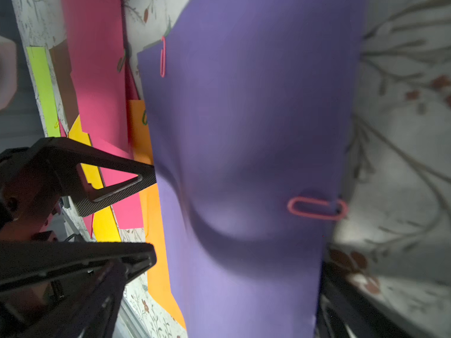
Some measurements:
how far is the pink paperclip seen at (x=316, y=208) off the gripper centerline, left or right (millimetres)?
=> 41 millimetres right
